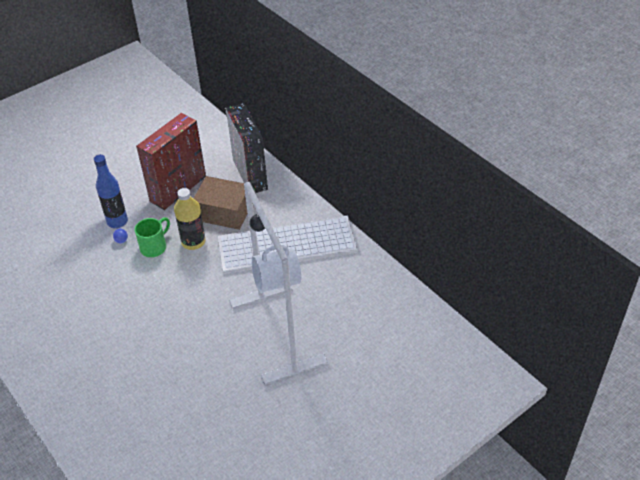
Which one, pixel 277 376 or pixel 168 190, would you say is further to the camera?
pixel 168 190

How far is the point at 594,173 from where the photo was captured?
358.5cm

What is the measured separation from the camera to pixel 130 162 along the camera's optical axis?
8.438ft

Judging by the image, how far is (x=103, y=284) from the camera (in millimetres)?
2252

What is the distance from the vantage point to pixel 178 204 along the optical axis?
2231 millimetres

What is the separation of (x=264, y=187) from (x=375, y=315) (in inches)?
21.28

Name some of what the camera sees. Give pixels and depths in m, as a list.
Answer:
- bottle [109,194]: 2.296 m
- mug [151,236]: 2.257 m

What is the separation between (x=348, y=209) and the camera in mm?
2845

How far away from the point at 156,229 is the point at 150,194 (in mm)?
141

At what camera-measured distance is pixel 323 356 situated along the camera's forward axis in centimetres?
206.3

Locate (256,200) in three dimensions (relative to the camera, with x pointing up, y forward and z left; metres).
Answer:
(0.085, 1.875, 0.137)

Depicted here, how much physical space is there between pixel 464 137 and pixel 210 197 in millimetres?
1716

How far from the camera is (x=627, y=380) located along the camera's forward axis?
290.0 centimetres

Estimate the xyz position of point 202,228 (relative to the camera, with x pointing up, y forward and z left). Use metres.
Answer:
(0.030, 2.301, 0.311)

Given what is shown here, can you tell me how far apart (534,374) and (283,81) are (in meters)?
1.185

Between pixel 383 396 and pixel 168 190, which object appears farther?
pixel 168 190

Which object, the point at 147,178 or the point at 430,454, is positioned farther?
the point at 147,178

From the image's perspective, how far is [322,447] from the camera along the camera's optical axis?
191.3cm
